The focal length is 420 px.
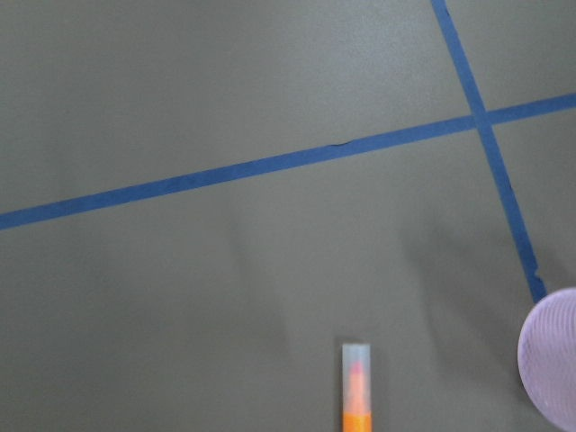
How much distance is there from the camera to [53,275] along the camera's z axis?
0.833 ft

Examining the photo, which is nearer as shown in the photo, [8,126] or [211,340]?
[211,340]

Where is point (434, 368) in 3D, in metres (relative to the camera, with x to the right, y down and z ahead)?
(0.086, 0.089, 0.245)

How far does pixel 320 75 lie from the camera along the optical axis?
0.930 feet

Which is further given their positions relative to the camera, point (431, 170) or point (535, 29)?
point (535, 29)

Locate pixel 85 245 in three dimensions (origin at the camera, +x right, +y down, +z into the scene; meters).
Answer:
(-0.125, 0.017, 0.258)

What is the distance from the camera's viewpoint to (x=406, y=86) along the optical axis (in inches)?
11.12

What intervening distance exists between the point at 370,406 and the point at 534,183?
174 mm

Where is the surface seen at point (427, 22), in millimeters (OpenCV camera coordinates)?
(98, -137, 293)

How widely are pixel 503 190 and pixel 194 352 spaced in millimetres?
217

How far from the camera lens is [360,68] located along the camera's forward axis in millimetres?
285

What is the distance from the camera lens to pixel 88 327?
248 mm

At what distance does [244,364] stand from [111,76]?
208mm

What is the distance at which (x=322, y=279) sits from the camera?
255 millimetres

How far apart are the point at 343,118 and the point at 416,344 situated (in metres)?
0.15

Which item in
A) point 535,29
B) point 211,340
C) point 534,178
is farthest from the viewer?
point 535,29

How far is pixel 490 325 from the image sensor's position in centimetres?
25.1

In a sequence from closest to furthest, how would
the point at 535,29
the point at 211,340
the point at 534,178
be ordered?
the point at 211,340 → the point at 534,178 → the point at 535,29

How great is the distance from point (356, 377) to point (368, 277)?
5.8 centimetres

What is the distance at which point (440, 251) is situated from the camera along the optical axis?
10.22 inches

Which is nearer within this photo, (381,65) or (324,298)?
(324,298)

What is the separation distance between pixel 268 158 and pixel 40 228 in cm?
14.9

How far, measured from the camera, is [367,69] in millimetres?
285
